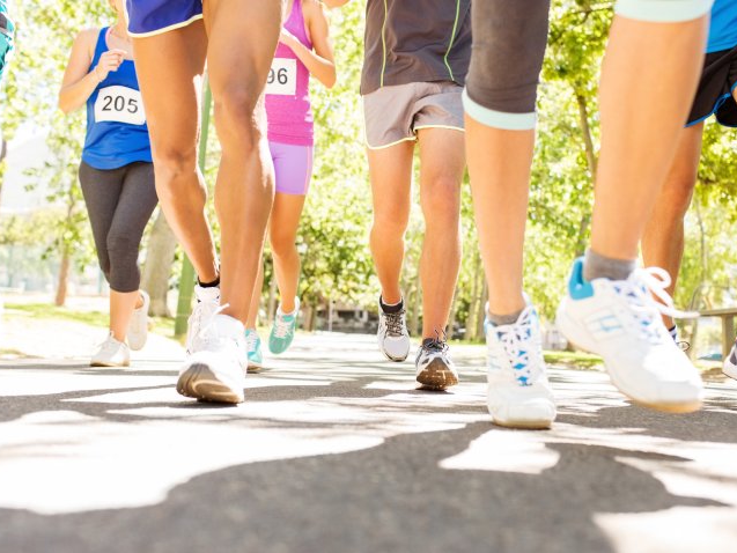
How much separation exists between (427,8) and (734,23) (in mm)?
1567

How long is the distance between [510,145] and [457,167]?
1737mm

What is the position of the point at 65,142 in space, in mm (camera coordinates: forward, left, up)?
(22141, 7383, 3256)

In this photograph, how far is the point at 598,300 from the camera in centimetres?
218

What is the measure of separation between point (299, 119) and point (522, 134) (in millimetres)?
3250

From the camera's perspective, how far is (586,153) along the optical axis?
695 inches

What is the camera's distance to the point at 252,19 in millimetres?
2992

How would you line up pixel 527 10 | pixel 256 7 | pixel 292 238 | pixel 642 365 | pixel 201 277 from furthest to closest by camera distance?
pixel 292 238 → pixel 201 277 → pixel 256 7 → pixel 527 10 → pixel 642 365

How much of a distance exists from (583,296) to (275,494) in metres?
1.12

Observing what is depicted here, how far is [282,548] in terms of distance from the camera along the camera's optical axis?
1083 millimetres

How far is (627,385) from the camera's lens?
6.76 ft

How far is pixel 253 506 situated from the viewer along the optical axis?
4.24ft

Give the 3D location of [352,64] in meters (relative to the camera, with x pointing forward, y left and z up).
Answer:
(23.00, 0.41, 5.41)

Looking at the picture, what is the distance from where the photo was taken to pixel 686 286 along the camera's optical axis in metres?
37.4

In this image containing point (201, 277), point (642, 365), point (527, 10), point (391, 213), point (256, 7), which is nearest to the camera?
point (642, 365)

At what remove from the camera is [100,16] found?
20.9 meters

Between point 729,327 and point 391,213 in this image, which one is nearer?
point 391,213

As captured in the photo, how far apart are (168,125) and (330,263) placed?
160ft

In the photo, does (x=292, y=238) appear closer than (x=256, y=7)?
No

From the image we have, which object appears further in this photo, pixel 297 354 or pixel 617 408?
pixel 297 354

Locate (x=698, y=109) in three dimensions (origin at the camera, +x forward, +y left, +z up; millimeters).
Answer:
(3871, -1427, 724)

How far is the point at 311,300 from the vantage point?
61.1 meters

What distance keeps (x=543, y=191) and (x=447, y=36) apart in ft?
75.2
